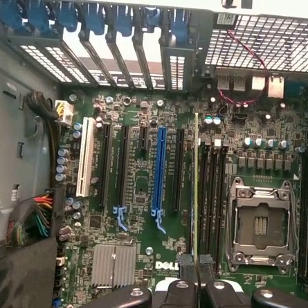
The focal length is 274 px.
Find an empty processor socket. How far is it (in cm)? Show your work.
Location: (262, 224)
Opposite edges: (258, 264), (263, 187)
Size in pixels = sqrt((263 - 258)^2 + (264 - 187)^2) = 77 px
Physical size: about 8.4 cm
Distance from the camera = focal length * physical size / size in pixels = 274 * 8.4 / 77 = 29.9 cm
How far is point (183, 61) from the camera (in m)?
0.23
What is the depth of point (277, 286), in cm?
29.9
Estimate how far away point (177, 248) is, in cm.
30.0
